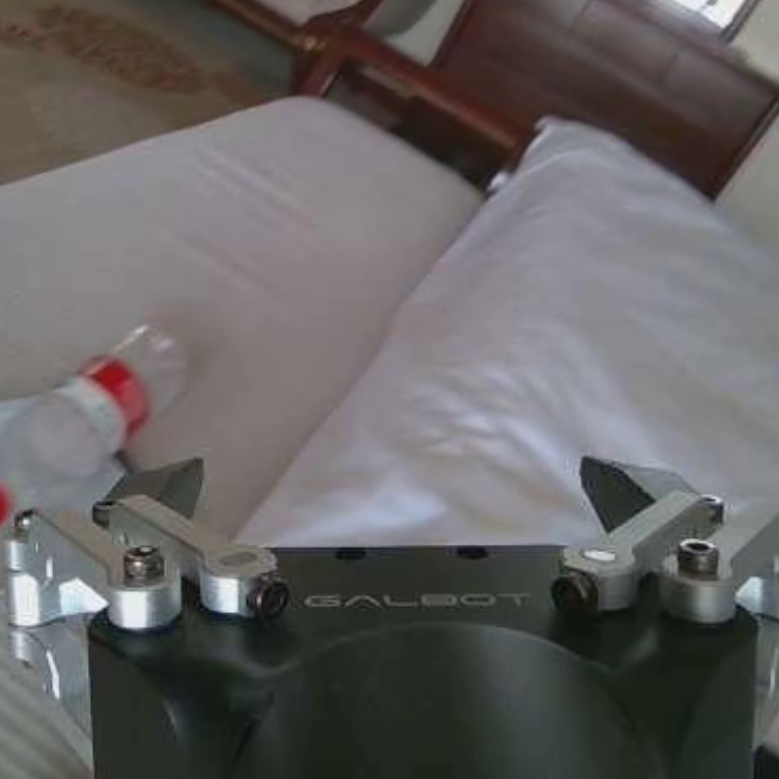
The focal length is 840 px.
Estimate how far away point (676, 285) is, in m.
1.02
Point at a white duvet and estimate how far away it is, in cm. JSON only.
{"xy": [594, 316], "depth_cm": 81.0}
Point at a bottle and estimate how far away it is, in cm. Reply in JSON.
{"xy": [76, 426], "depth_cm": 53.8}
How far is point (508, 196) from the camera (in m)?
1.27
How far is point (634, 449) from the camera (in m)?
0.62
